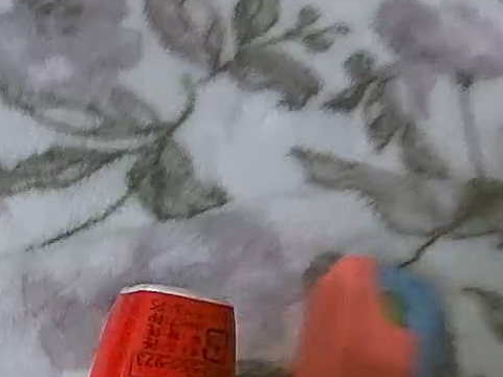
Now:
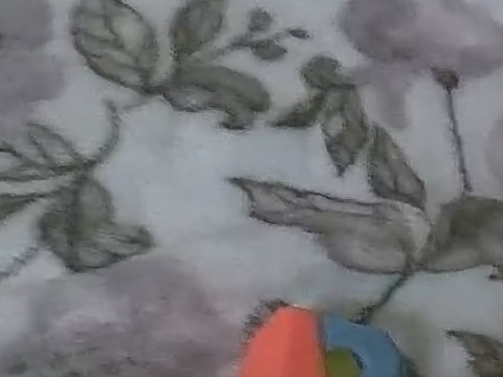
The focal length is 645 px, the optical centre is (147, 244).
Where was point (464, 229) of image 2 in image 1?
[480, 204]
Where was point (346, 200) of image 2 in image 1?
[386, 173]
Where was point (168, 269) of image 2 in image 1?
[245, 221]
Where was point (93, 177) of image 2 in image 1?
[173, 139]
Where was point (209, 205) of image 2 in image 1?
[274, 170]
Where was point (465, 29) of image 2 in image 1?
[478, 38]
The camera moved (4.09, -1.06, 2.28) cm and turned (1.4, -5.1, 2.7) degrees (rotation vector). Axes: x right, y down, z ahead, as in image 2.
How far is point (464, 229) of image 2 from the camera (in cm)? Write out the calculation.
Match in image 1: (480, 204)
Lens distortion: too large to triangulate
Depth ≈ 16.2 cm
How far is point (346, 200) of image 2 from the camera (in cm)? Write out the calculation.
Match in image 1: (386, 173)
Lens distortion: too large to triangulate
Depth ≈ 17.5 cm
